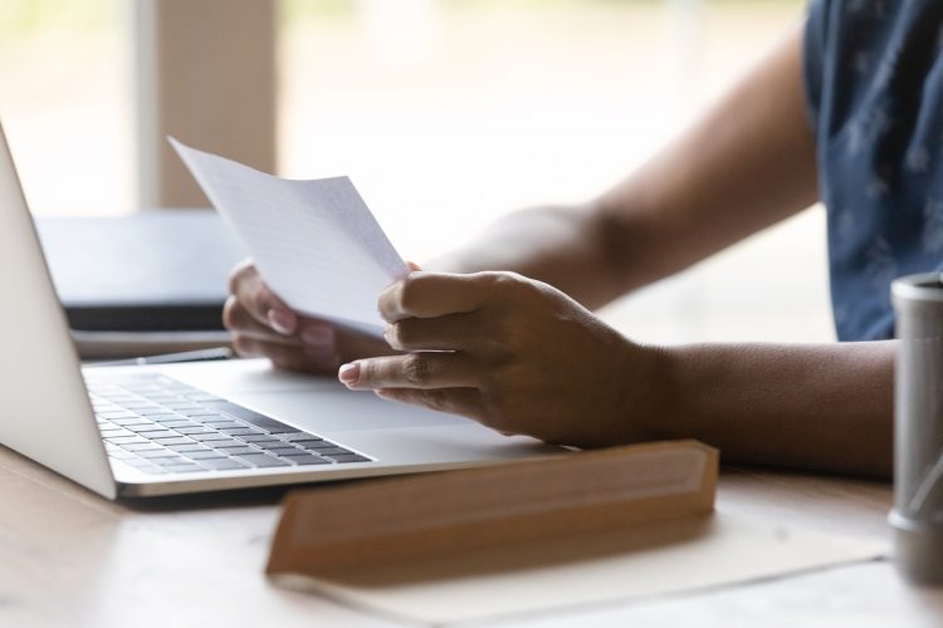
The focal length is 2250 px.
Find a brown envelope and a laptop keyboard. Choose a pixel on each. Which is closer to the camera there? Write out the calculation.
Brown envelope: at (493, 505), depth ~ 92.1 cm
Laptop keyboard: at (196, 428), depth ~ 110.0 cm
Compare the depths: 92.1 < 110.0
Closer to the camera: brown envelope
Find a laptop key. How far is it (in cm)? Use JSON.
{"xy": [249, 416], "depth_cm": 113.0}
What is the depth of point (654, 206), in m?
1.547
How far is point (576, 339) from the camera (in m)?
1.078
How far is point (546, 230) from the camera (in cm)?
149.5
